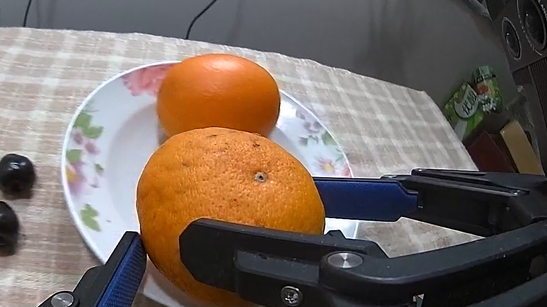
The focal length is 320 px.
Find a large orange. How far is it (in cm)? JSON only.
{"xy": [212, 89], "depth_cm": 17.3}
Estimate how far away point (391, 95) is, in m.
0.393
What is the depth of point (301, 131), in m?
0.231
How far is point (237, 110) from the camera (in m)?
0.177
